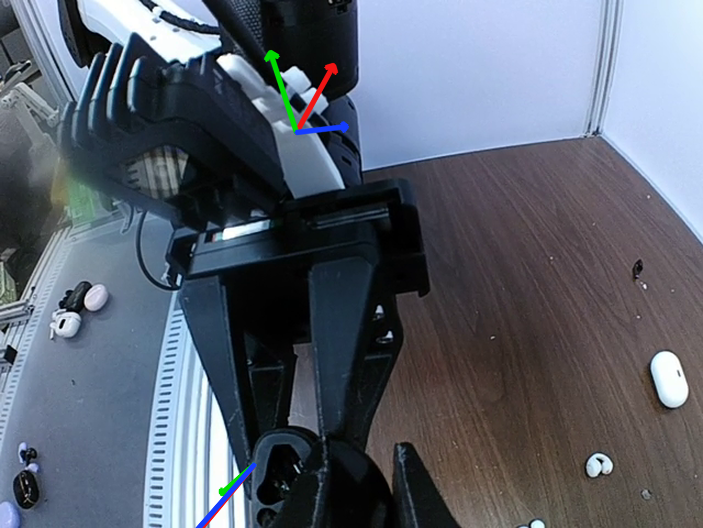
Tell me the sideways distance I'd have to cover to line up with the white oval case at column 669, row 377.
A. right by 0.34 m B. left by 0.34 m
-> A. right by 0.34 m
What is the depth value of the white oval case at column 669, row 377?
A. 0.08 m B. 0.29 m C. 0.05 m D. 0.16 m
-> B. 0.29 m
